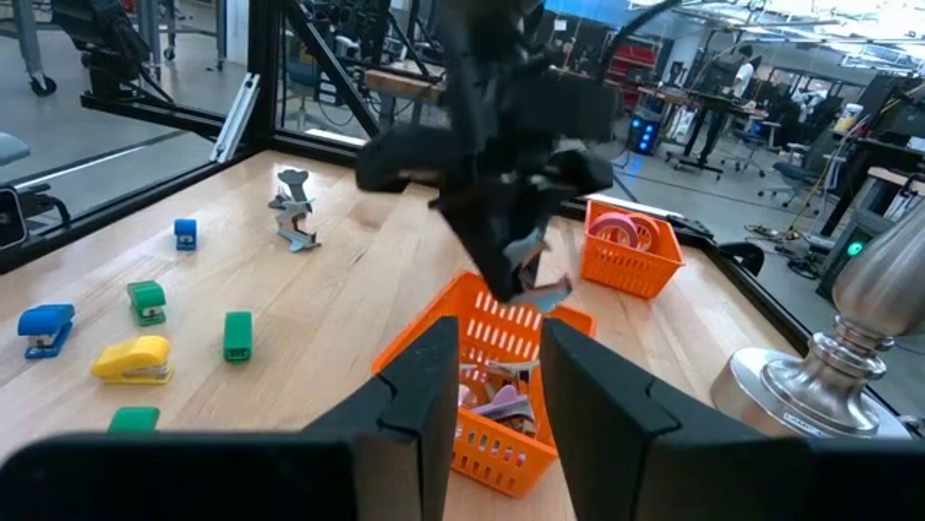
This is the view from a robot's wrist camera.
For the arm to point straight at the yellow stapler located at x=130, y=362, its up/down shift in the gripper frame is 10 cm down.
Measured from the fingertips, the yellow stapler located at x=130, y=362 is 26 cm away.
